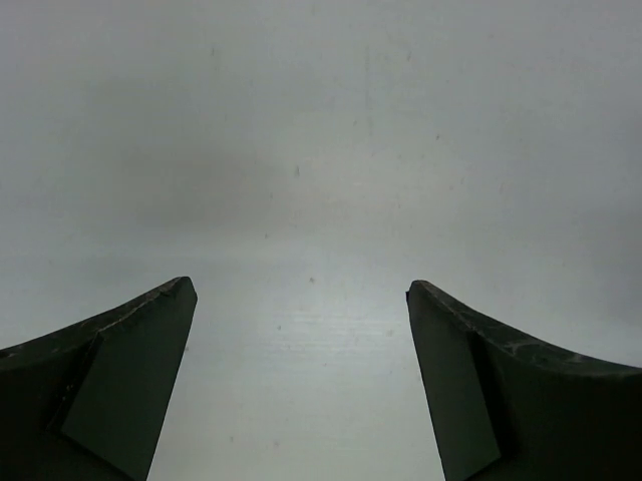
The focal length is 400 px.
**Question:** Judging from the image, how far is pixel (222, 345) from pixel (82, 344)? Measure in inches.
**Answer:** 8.5 in.

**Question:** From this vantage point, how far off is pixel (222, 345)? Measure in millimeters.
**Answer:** 294 mm.

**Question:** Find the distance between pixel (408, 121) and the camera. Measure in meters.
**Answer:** 0.302 m.

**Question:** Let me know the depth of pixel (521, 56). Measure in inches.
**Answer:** 12.3 in.

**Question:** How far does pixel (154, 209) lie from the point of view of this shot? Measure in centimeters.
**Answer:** 27.7 cm.

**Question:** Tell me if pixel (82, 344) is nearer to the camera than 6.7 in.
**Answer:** Yes.

